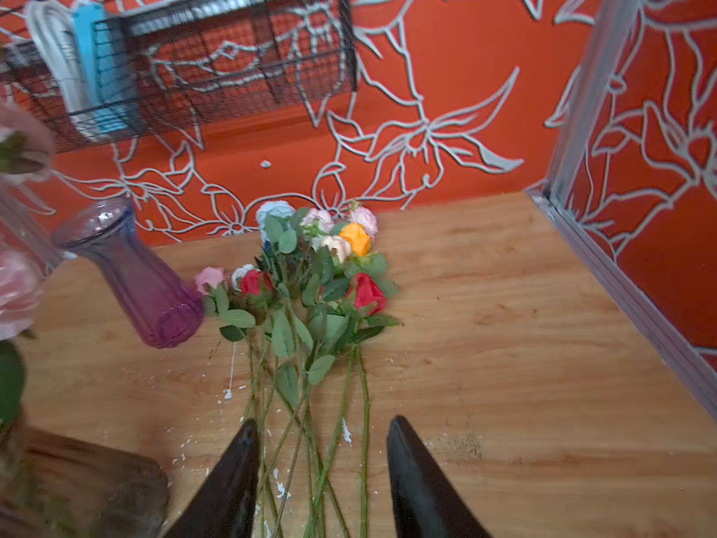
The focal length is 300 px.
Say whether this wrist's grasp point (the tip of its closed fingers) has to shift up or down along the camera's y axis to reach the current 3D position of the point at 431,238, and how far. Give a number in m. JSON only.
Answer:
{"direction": "up", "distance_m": 0.103}

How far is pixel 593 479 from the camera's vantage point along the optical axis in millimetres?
323

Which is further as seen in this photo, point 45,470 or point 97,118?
point 97,118

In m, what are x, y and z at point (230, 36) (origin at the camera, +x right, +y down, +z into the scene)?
(-0.207, -0.349, 0.452)

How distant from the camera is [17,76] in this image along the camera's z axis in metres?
0.433

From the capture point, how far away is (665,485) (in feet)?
1.039

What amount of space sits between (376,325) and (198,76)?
495 mm

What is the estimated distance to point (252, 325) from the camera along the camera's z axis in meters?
0.448

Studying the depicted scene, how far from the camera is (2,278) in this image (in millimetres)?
142

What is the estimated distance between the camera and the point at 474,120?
57.5cm

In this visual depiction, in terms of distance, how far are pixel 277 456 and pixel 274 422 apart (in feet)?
0.128

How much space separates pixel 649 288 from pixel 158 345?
760 millimetres

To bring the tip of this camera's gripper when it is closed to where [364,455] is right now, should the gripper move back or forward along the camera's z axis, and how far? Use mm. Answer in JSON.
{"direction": "forward", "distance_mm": 252}

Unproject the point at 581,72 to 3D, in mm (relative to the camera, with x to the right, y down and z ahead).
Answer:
(362, -303, 532)

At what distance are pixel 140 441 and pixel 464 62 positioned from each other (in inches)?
28.46

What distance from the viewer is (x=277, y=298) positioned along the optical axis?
461mm

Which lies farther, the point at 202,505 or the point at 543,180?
the point at 543,180

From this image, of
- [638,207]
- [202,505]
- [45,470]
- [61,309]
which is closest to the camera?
[202,505]

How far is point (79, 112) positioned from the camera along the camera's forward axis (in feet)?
1.181

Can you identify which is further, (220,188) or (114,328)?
(220,188)

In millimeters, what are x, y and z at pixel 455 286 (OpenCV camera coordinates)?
(151, 25, 500)

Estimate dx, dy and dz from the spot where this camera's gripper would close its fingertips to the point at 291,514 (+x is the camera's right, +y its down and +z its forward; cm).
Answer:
(-6.1, 19.3, 22.1)

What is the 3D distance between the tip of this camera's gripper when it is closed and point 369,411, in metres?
0.310

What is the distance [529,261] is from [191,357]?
22.12 inches

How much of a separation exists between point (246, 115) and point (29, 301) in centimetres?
48.1

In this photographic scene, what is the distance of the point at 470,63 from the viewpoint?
0.513 meters

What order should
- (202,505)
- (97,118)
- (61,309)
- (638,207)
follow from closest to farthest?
(202,505)
(97,118)
(638,207)
(61,309)
